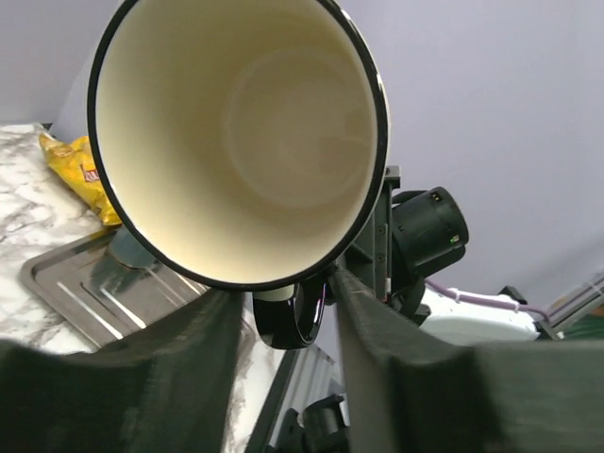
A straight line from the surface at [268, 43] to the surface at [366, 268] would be 140 mm long.
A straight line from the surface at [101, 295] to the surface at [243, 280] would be 554 mm long.
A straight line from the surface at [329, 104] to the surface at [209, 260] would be 70 mm long.
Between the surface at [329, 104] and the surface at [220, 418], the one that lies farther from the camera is the surface at [329, 104].
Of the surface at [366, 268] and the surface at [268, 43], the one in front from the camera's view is the surface at [268, 43].
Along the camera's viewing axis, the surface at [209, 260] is 119 mm out.
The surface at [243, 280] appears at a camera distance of 113 mm.
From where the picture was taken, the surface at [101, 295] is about 572 mm away.
